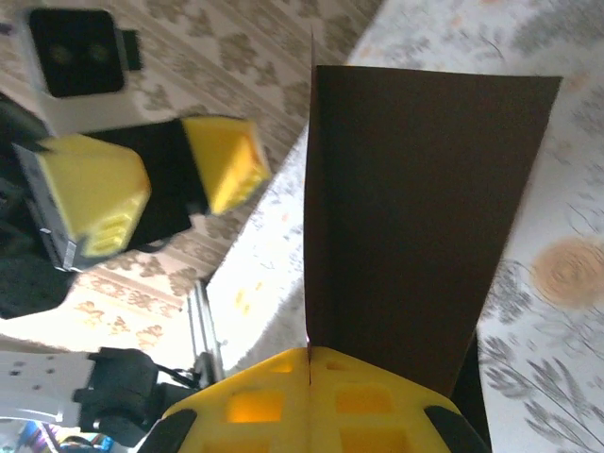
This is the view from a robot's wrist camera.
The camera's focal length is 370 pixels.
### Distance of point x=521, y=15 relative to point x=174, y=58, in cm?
50.7 centimetres.

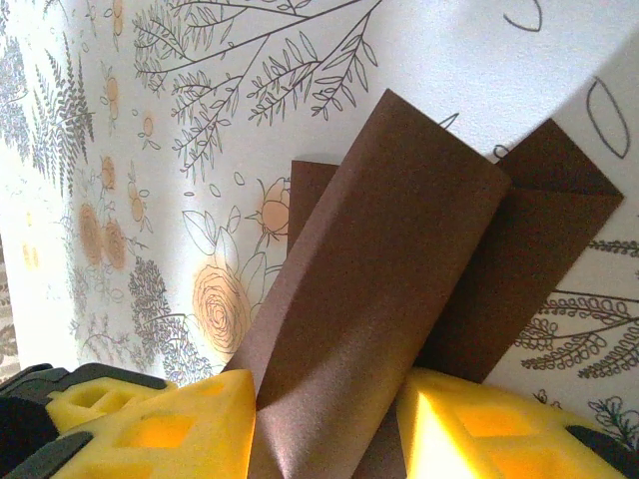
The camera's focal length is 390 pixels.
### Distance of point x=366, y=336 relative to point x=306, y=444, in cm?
3.0 centimetres.

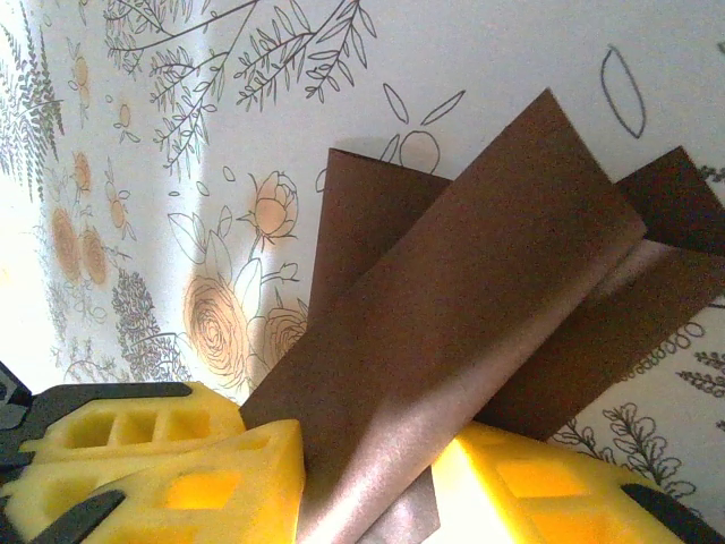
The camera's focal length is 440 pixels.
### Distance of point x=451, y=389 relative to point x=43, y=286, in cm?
30.6 centimetres.

